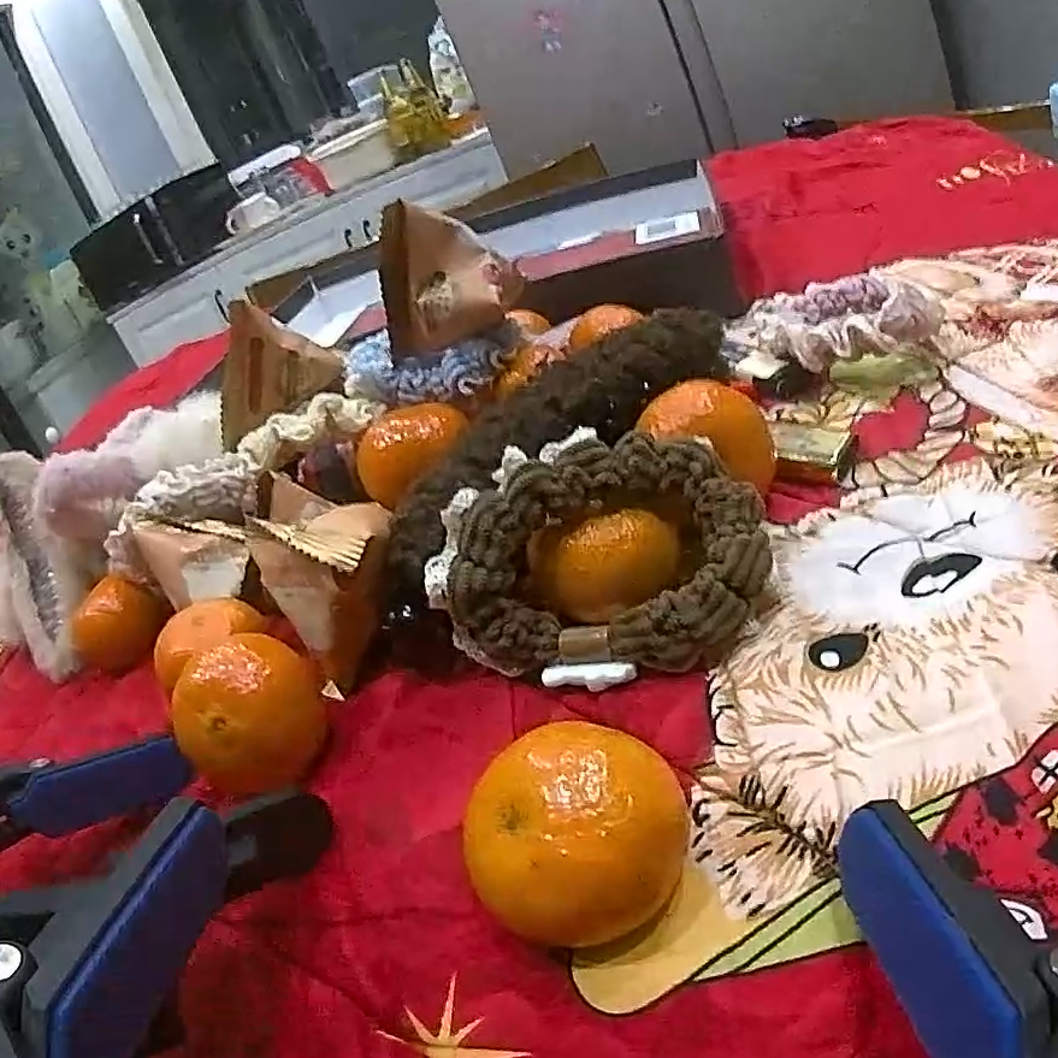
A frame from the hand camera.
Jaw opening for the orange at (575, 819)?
About 4 centimetres
